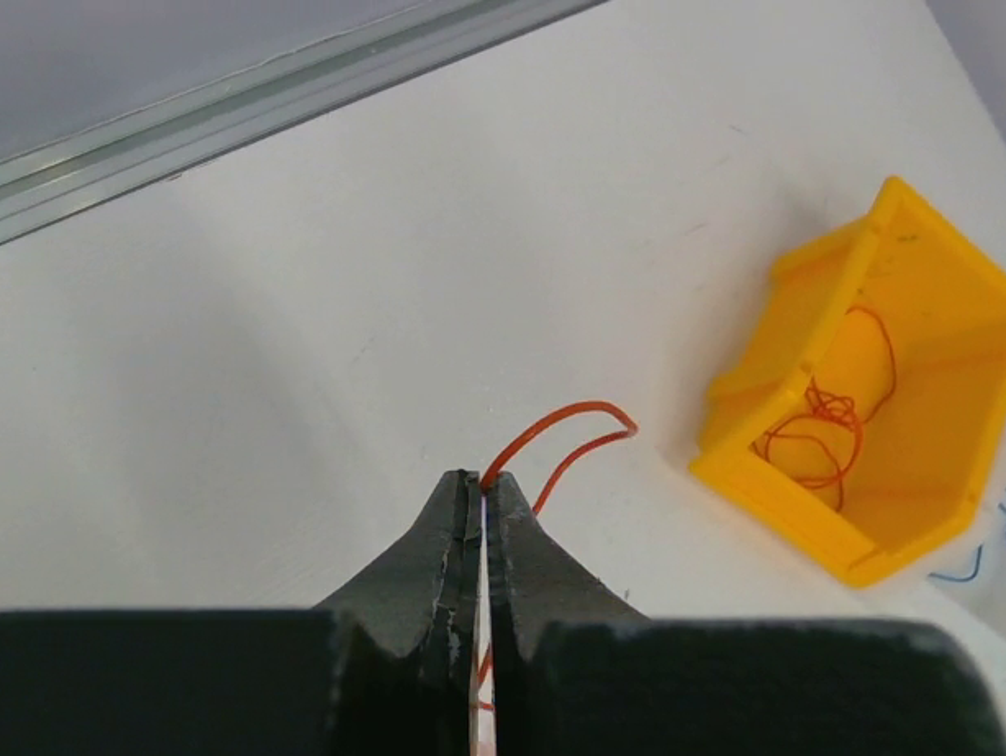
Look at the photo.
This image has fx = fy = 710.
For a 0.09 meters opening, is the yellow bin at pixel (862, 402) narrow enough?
no
